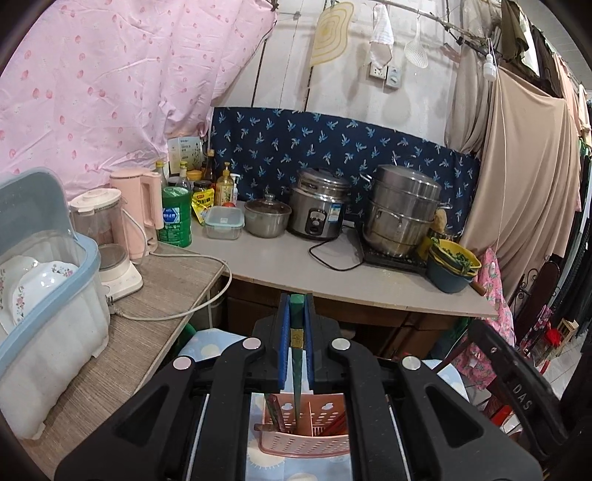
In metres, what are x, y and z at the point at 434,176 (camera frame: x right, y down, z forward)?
(0.721, -0.333, 0.998)

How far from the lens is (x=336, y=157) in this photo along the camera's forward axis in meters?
1.029

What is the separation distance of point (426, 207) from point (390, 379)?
811 mm

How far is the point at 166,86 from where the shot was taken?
0.615 metres

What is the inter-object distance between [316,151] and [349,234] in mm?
427

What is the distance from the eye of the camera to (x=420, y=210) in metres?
0.728

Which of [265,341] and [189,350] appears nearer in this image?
[265,341]

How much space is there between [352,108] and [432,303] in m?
0.984

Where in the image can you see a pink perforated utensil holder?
(307, 440)

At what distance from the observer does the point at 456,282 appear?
68.7 centimetres

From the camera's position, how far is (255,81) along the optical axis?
39.20 inches

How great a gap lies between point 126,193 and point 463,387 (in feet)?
3.256

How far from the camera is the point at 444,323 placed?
787 millimetres

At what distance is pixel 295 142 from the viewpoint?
102.7 cm

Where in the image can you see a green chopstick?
(296, 333)

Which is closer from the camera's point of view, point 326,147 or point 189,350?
point 189,350

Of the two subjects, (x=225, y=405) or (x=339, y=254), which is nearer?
(x=225, y=405)

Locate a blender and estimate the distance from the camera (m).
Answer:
(107, 244), 0.436 m

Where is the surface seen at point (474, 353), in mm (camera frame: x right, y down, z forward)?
(803, 510, 693)

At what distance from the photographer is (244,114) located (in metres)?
0.990

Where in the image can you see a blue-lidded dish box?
(41, 281)
